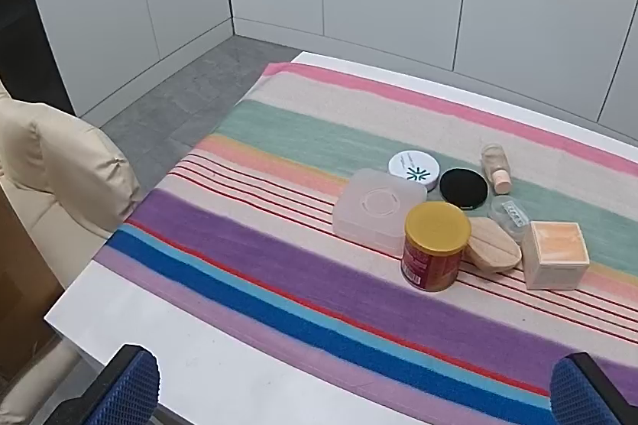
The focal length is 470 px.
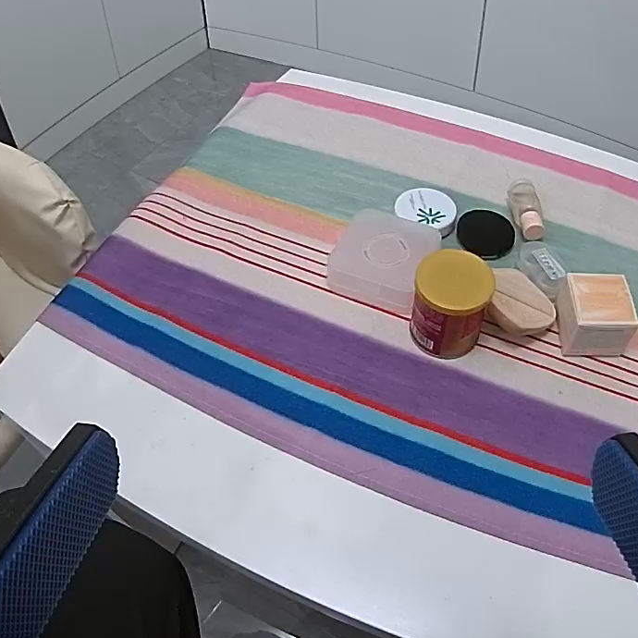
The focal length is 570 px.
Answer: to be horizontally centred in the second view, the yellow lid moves left.
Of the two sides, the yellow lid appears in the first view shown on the right.
